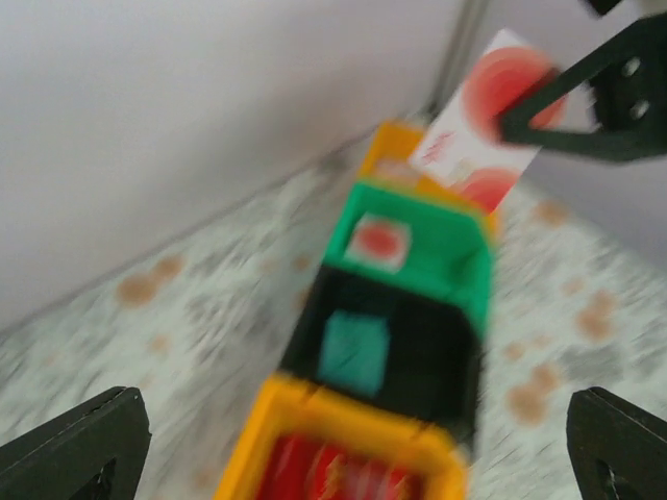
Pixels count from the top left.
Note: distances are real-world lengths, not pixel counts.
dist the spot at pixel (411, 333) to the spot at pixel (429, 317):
1.5 in.
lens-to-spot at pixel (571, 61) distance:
23.3 in.
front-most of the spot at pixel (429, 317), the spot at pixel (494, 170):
The spot at pixel (494, 170).
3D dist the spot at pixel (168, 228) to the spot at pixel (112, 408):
17.4 in.
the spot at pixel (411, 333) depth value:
18.0 in.
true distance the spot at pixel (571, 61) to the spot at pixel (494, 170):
18.5 in.
